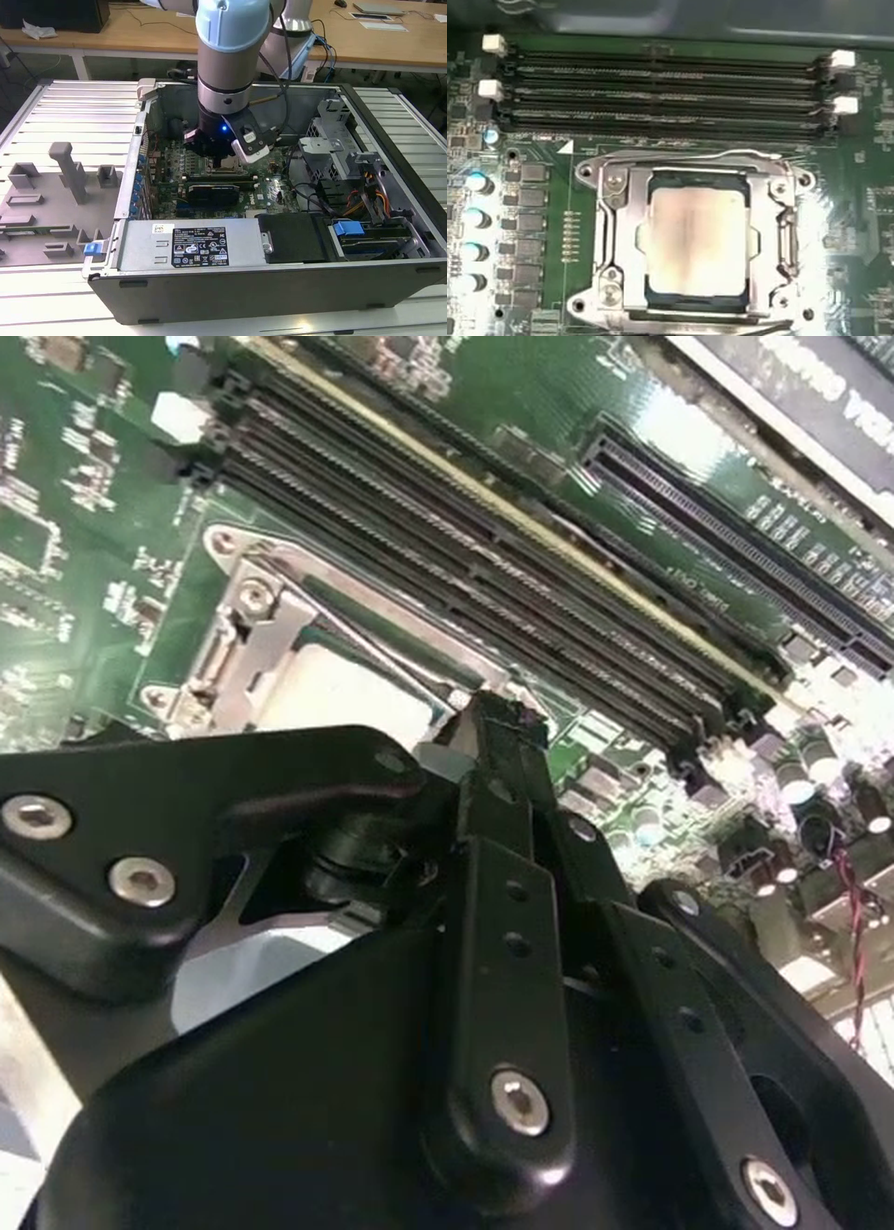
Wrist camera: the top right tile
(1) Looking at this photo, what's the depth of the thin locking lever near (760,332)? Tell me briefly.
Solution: About 20.7 cm from the camera.
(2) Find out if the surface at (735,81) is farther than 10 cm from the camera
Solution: yep
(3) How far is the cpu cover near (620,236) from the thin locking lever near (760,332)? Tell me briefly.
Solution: It comes to 6.9 cm.
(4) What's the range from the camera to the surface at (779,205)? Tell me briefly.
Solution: Somewhere near 21.6 cm.
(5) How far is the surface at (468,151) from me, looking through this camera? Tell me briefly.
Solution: It's about 20.8 cm away.
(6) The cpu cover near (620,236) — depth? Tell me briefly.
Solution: 20.4 cm.
